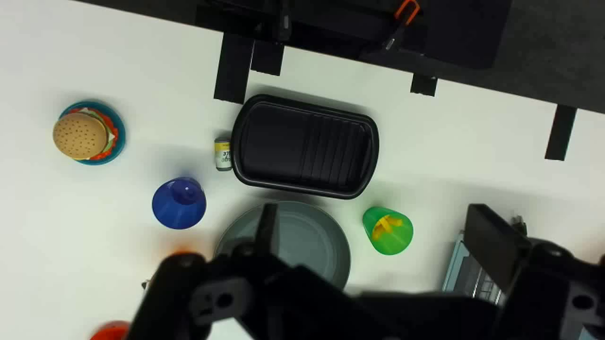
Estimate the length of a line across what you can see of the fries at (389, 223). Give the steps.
Real size ~ 5.5 cm
Endpoints: (372, 232), (400, 218)
Apparent size = sqrt((400 - 372)**2 + (232 - 218)**2) = 31 px
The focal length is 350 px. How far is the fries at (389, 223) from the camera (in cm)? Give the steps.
Distance = focal length * real size / apparent size = 350 * 5.5 / 31 = 62.1 cm
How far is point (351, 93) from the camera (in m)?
0.617
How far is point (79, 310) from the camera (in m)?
0.616
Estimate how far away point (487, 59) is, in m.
0.617
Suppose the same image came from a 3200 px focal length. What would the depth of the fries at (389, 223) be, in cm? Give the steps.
Distance = focal length * real size / apparent size = 3200 * 5.5 / 31 = 567.7 cm
